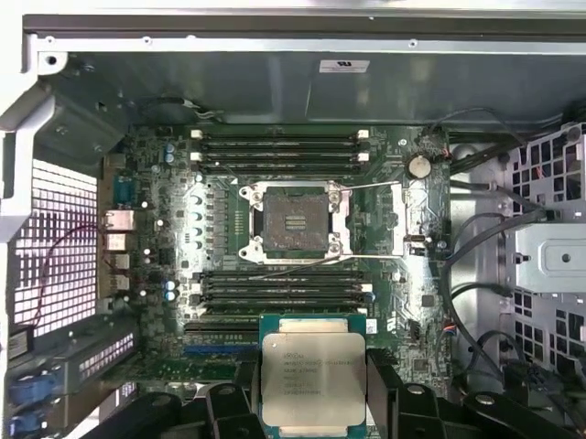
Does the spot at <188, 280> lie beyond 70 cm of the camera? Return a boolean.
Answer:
false
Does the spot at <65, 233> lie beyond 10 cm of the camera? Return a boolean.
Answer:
true
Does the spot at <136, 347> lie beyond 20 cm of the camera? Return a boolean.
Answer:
true
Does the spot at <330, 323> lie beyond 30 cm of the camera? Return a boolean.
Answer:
false
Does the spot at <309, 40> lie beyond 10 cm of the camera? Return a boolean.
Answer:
true
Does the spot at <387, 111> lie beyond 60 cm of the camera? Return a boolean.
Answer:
false
